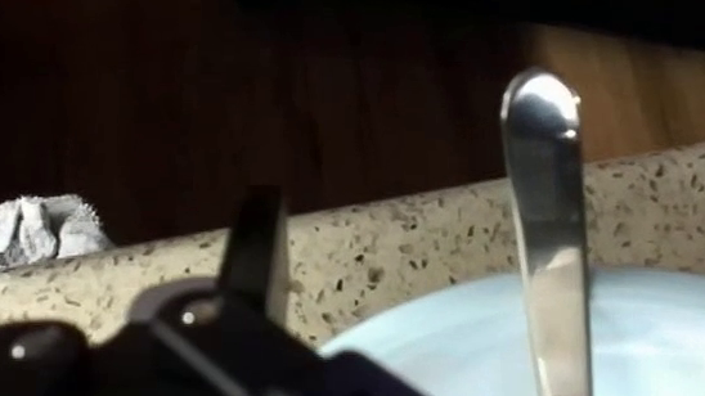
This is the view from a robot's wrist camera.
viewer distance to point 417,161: 114.1 centimeters.
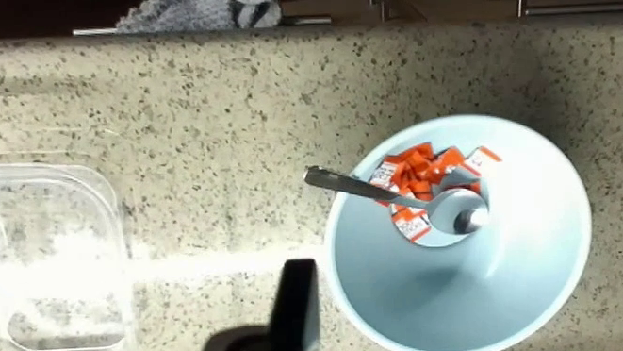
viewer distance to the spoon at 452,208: 51.4 centimeters.
